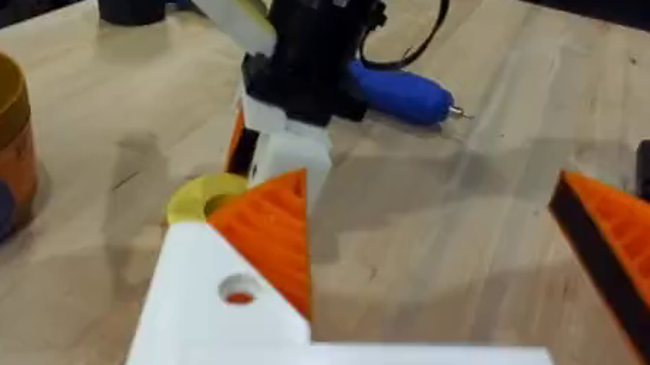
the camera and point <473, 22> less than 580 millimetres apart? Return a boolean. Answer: false
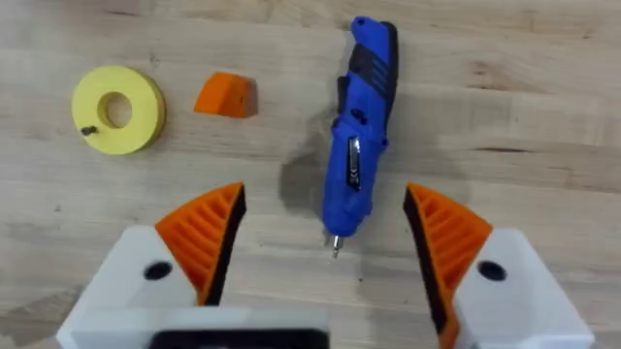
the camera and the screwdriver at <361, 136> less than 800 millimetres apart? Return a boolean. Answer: true
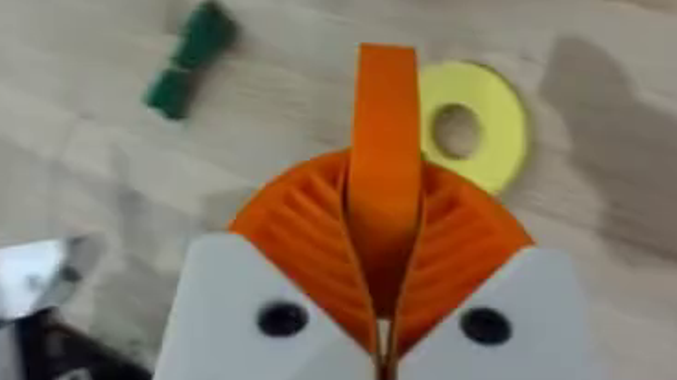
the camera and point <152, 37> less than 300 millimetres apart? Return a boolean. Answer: false
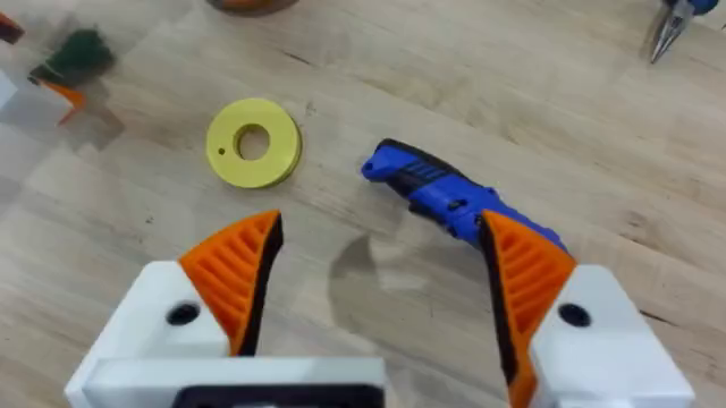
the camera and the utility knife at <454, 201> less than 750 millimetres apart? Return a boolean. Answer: true
